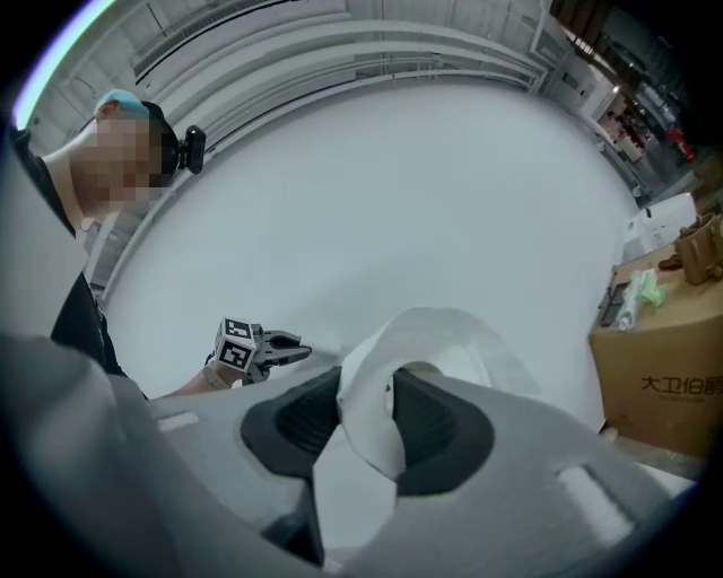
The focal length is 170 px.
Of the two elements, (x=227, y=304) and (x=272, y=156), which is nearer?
(x=227, y=304)

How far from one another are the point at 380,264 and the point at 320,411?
468mm

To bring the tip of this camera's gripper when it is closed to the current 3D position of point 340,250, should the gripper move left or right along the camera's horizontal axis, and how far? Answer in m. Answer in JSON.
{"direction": "left", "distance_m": 0.066}

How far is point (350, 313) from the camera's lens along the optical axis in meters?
0.49

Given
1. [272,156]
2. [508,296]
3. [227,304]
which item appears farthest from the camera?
[272,156]

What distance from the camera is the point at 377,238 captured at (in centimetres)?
54.4

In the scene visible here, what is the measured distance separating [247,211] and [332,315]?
61.0 cm

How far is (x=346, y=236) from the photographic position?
0.56 m

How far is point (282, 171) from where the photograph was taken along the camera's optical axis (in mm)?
688

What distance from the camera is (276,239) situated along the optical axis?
1.903 feet

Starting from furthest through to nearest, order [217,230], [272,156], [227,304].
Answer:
[272,156] → [217,230] → [227,304]

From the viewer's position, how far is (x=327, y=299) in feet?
1.66

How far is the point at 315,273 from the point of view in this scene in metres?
0.53

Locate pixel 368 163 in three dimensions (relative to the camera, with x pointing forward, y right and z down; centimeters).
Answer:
(64.8, 2.6, -53.1)

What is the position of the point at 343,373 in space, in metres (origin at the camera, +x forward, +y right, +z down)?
(0.101, -0.012, 0.056)

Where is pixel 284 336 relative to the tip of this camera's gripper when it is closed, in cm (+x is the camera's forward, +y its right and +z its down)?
(27.1, -18.1, 7.0)

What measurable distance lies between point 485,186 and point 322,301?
2.621 ft

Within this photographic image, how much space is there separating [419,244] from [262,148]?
1.09m

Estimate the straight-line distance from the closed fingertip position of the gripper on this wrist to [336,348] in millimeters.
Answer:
388

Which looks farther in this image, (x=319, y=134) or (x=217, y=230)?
(x=319, y=134)

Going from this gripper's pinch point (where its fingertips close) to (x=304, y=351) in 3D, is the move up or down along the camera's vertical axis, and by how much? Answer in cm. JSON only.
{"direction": "down", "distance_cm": 9.7}

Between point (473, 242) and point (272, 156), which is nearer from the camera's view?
point (473, 242)

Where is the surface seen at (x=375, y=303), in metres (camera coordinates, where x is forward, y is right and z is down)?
(0.491, 0.037, 0.051)

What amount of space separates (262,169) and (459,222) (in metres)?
0.96

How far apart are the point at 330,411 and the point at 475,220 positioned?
2.273 feet

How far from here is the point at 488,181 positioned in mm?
582

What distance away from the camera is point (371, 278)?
51.1 cm
